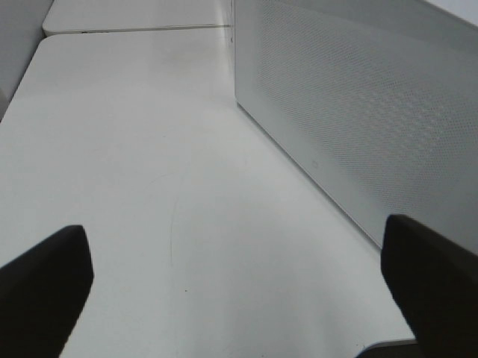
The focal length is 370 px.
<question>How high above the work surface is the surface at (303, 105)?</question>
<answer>about 96 mm</answer>
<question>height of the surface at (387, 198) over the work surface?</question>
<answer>about 76 mm</answer>
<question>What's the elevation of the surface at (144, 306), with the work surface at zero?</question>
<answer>about 0 mm</answer>
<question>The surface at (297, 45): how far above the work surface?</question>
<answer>about 156 mm</answer>
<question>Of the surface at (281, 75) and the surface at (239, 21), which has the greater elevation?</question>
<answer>the surface at (239, 21)</answer>
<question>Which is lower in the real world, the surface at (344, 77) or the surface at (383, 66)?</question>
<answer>the surface at (344, 77)</answer>
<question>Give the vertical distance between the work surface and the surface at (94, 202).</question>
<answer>about 0 mm</answer>
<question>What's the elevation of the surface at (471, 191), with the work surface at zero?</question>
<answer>about 145 mm</answer>
